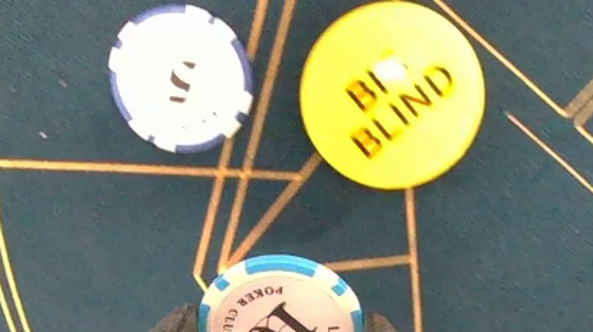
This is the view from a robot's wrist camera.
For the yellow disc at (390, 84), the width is 5.0 cm.
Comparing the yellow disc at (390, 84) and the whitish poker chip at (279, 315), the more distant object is the yellow disc.
